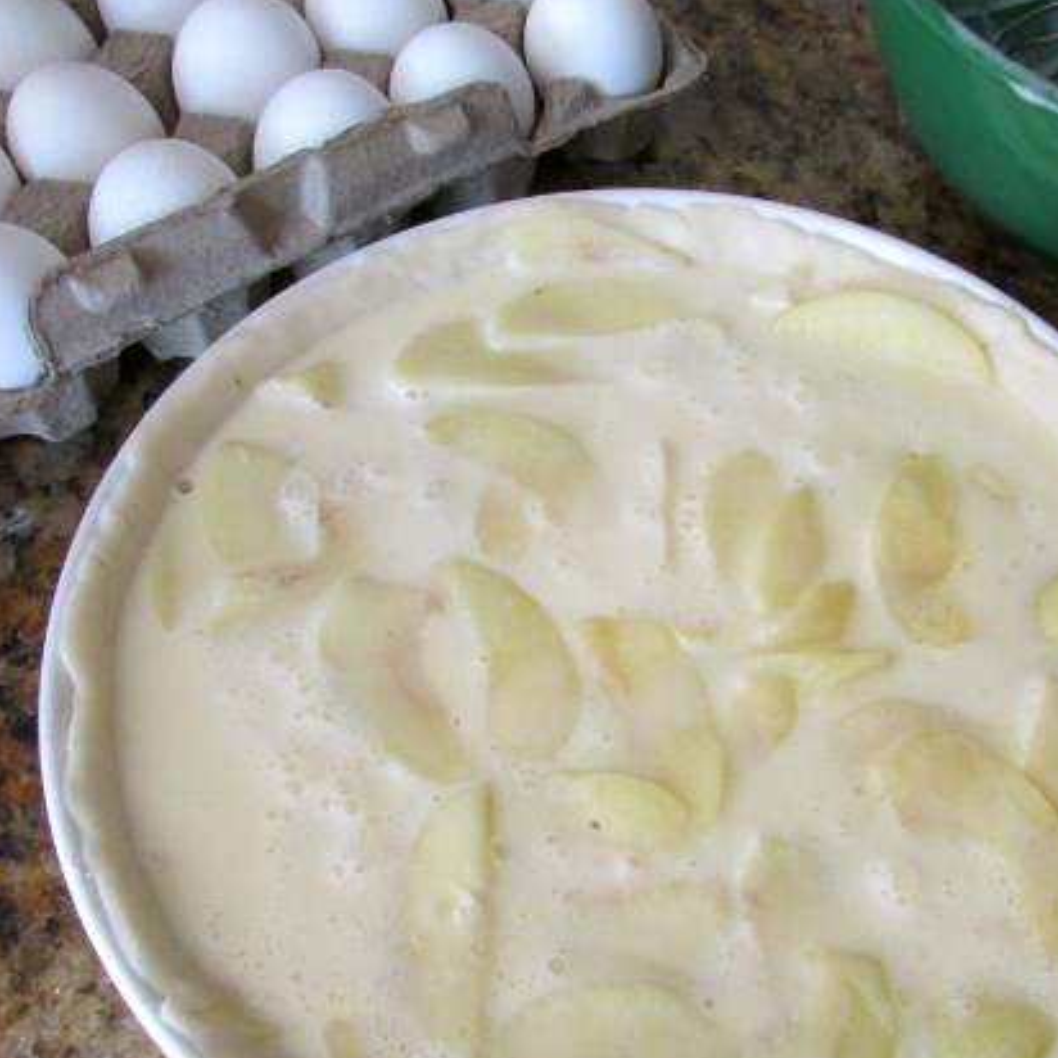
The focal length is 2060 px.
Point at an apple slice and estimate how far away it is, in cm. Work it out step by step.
Pixel: (450, 918)
Opposite edges: (450, 1043), (453, 792)
Size in the image = √((453 - 450)² + (1043 - 792)²) = 251 px
Actual size ≈ 5.7 cm
Depth = focal length × actual size / size in the image = 2060 × 5.7 / 251 = 46.8 cm
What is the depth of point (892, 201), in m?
0.652
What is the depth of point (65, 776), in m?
0.475
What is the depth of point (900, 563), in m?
0.522
